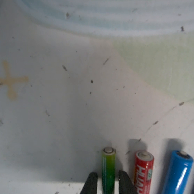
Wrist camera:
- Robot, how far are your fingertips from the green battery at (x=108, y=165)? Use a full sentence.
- The green battery at (x=108, y=165) lies roughly 0.014 meters from the fingertips.
